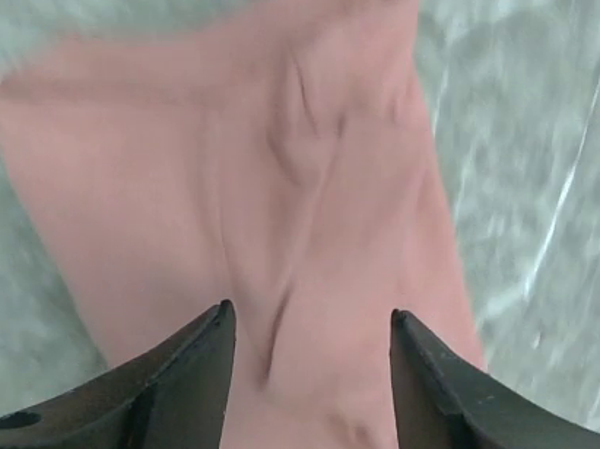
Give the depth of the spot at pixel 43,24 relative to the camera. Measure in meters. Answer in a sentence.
From the viewpoint of this photo, the spot at pixel 43,24 is 0.265 m away.
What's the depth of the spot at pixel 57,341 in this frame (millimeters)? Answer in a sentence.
The distance from the camera to the spot at pixel 57,341 is 277 mm.
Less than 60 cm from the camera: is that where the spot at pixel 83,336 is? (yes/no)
Yes
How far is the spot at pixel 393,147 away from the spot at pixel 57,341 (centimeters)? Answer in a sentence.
The real-world distance between the spot at pixel 393,147 and the spot at pixel 57,341 is approximately 21.1 cm.
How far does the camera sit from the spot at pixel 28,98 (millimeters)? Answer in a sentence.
The range from the camera to the spot at pixel 28,98 is 265 mm.
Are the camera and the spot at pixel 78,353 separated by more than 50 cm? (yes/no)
No
